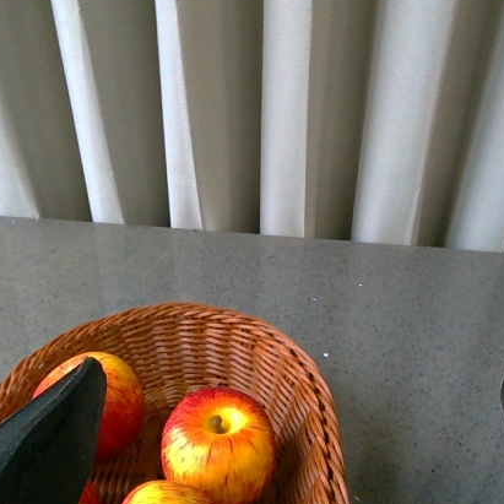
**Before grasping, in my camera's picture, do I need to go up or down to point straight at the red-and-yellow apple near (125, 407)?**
down

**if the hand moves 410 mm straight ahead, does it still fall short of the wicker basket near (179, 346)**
no

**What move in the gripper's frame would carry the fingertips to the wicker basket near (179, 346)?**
72 mm to the left / 194 mm down / 253 mm forward

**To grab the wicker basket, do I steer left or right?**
left

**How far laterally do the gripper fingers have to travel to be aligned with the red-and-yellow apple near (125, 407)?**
94 mm to the left

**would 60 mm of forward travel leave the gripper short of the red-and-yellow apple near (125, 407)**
yes

